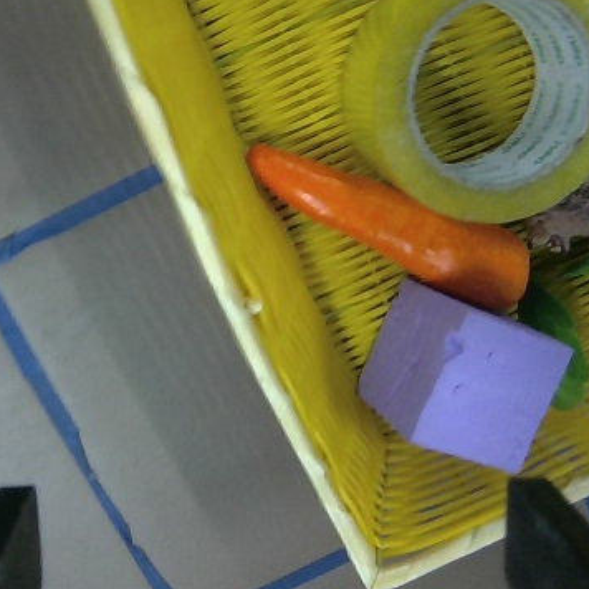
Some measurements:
Query: Is the tape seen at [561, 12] leftward or rightward of the gripper? Use a full sentence.
Result: Relative to the end effector, the tape falls on the right.
Query: Checking: how far is the tape from my camera right now? Use a full sentence.
Result: From where the picture was taken, the tape is about 12.3 inches away.
